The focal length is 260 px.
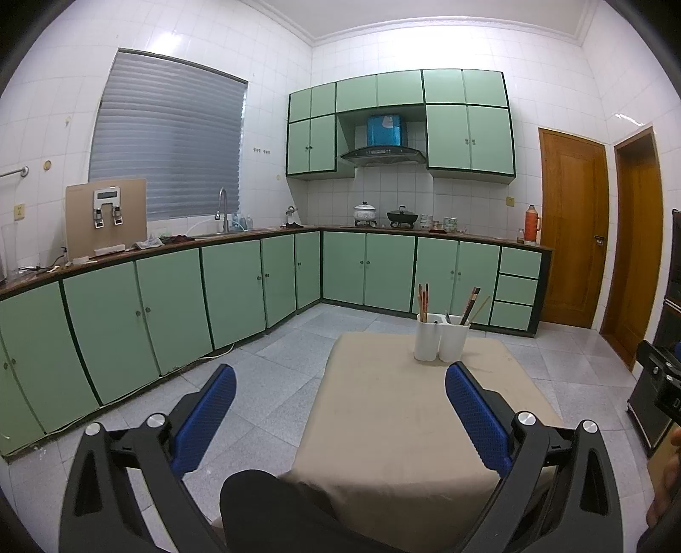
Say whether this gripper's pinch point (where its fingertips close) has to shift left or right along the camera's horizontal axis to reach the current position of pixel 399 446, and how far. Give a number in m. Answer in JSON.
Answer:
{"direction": "right", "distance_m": 0.109}

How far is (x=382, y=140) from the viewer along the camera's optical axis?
2248mm

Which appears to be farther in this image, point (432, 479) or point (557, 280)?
point (557, 280)

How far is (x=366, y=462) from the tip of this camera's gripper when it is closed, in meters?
0.37

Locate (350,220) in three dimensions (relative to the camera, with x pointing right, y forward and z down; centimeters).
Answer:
(11.2, 295.2, -79.4)

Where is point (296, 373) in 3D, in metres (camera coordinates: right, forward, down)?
(-0.264, 1.499, 0.502)

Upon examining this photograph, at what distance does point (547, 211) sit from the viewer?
6.254 ft

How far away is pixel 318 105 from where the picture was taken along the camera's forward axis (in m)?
2.30

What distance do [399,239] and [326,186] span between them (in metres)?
1.32

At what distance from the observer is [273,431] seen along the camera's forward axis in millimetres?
1021

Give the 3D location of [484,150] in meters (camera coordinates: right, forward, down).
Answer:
(1.213, 1.725, -1.169)

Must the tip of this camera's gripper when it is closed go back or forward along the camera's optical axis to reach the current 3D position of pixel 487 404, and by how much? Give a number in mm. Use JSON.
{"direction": "back", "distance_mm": 47}

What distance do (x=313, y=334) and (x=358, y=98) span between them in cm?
229.1

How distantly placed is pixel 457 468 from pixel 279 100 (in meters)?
3.28

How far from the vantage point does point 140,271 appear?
41.41 inches

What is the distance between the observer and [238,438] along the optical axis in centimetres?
94.6

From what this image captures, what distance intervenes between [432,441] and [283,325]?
1858 millimetres

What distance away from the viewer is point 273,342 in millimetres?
1878

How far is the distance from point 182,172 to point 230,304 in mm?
1142

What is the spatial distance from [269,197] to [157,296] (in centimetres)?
174.2

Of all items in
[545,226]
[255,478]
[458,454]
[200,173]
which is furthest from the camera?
[545,226]

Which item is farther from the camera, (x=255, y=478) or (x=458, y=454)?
(x=458, y=454)

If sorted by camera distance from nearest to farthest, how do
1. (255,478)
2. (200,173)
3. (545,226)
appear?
1. (255,478)
2. (200,173)
3. (545,226)

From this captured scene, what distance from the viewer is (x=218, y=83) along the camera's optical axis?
1.61 meters

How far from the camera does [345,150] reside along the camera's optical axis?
8.277 feet

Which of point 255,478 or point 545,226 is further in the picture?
point 545,226

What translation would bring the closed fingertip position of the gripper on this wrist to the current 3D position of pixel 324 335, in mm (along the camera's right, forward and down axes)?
(-126, 1883, 325)
